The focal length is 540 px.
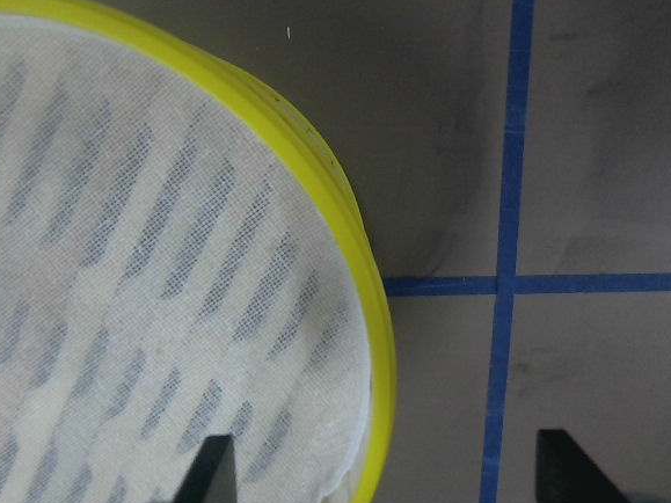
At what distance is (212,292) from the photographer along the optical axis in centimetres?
18.1

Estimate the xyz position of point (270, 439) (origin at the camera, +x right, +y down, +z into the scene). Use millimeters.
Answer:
(-23, 68, 195)

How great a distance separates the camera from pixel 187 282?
7.09 inches

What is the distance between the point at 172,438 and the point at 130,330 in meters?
0.043

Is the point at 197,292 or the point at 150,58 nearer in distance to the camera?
the point at 150,58

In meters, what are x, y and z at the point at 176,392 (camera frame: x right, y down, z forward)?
(-0.056, 0.050, 0.191)

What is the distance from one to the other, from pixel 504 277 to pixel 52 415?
208 mm

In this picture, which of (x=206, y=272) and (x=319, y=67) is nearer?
(x=206, y=272)

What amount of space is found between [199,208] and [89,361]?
0.226 ft

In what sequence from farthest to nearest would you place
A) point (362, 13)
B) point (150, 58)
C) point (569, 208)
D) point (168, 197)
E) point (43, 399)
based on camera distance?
point (569, 208)
point (362, 13)
point (43, 399)
point (168, 197)
point (150, 58)

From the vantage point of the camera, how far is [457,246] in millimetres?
267

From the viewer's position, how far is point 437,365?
0.285m

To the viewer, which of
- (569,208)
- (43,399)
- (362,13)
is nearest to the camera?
(43,399)

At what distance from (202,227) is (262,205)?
22 millimetres

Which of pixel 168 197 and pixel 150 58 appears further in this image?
pixel 168 197

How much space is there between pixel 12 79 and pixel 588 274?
0.259 metres

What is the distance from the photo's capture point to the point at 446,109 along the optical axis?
249 mm

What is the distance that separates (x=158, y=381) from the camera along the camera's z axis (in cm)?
19.0

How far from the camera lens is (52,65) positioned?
0.153m

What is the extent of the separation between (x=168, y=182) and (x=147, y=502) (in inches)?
4.78

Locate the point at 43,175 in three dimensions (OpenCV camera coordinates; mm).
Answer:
(-92, -24, 169)

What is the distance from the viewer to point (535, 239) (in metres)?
0.267

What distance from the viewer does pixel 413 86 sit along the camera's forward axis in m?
0.246
